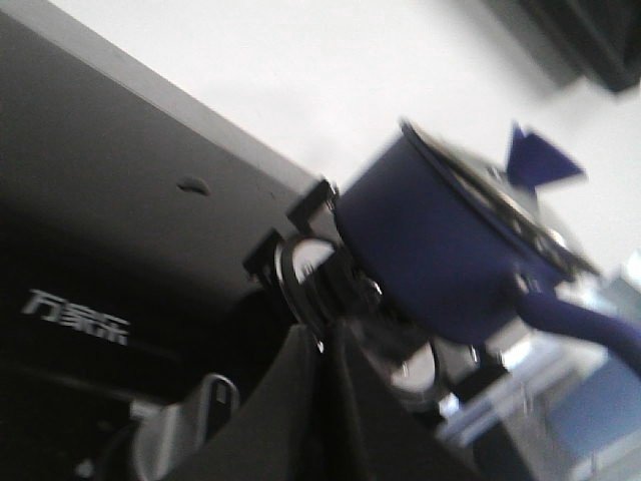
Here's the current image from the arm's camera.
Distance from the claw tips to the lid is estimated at 213 mm.
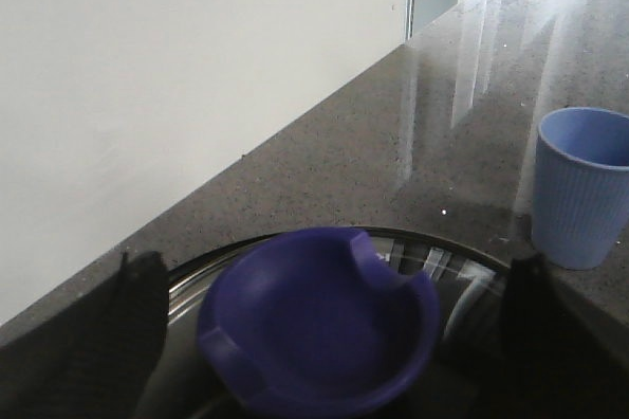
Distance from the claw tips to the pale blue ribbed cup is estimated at 293 mm.
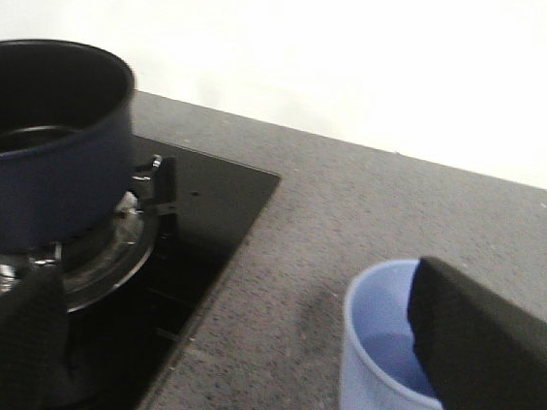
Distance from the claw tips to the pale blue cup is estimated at 120 mm.
